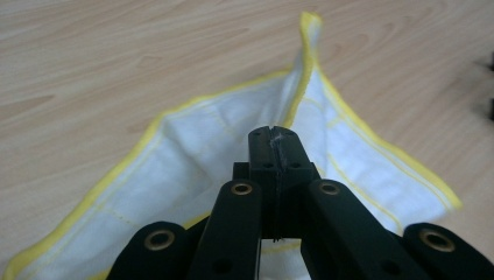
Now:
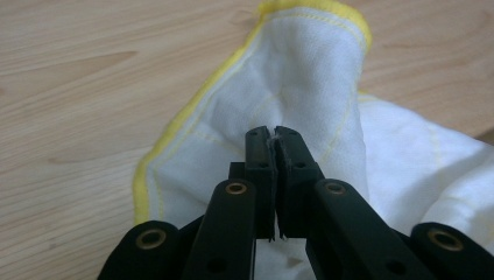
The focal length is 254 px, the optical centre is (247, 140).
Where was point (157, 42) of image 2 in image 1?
[73, 86]
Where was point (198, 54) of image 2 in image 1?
[109, 93]
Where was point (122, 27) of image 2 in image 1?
[41, 76]
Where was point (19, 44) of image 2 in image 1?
out of view
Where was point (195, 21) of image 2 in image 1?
[106, 67]
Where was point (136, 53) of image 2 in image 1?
[54, 96]
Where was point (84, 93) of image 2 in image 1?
[3, 133]
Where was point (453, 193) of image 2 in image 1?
hidden
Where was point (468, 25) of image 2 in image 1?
[324, 55]
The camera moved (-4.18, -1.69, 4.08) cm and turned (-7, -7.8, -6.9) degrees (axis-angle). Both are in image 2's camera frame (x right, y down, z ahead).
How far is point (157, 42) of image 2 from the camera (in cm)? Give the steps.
In image 1: (73, 86)
Lens distortion: small
Corrected for the turn = (73, 86) rotated by (7, 7.8, 6.9) degrees = (123, 40)
Disparity in x = 123 - 157 = -34 px
Pixels from centre = 123 - 247 = -124 px
Depth = (focal length * move right - pixels from centre * move ahead) / disparity = (254 * (-4.18) - (-124) * 4.08) / (-34) = (-1061.72 - (-505.92)) / (-34) = -555.8 / (-34) = 16.3 cm
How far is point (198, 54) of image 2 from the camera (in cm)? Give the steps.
In image 1: (109, 93)
Lens distortion: small
Corrected for the turn = (109, 93) rotated by (7, 7.8, 6.9) degrees = (155, 50)
Disparity in x = 155 - 198 = -43 px
Pixels from centre = 155 - 247 = -92 px
Depth = (focal length * move right - pixels from centre * move ahead) / disparity = (254 * (-4.18) - (-92) * 4.08) / (-43) = (-1061.72 - (-375.36)) / (-43) = -686.36 / (-43) = 16.0 cm
